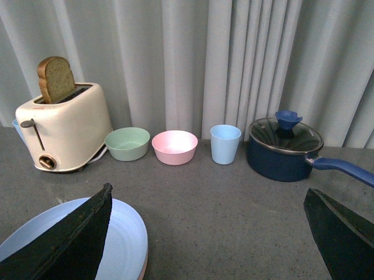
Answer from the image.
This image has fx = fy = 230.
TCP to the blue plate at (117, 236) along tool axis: 177 mm
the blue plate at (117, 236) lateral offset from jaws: 124 mm left
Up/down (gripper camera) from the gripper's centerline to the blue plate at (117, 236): Down
